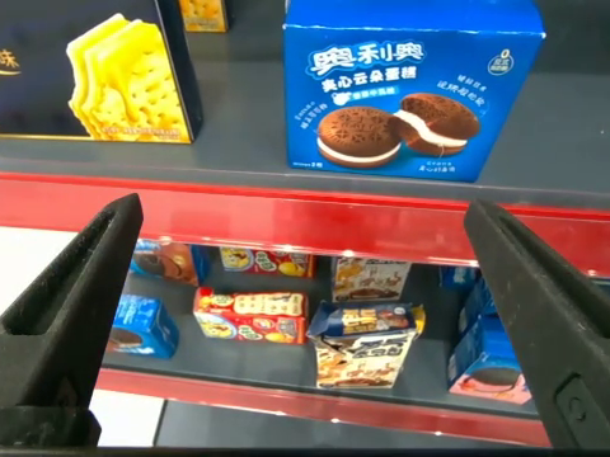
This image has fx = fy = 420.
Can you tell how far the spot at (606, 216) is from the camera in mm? 261 mm
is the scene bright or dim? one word Bright
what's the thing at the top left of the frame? It's a dark box with yellow crackers pictured on it.
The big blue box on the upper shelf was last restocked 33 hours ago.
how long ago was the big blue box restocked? 33 hours ago
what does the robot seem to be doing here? Picking or stocking shelf snacks
